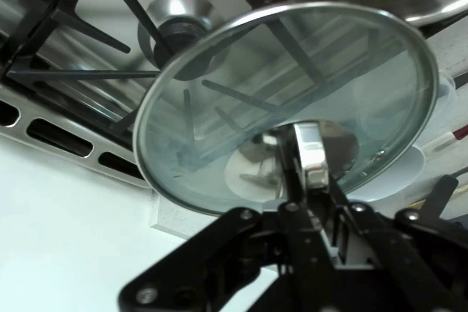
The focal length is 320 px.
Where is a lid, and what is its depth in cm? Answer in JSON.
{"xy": [330, 62], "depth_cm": 15.4}
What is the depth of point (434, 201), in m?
0.66
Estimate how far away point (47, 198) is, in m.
0.42
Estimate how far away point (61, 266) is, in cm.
39.7
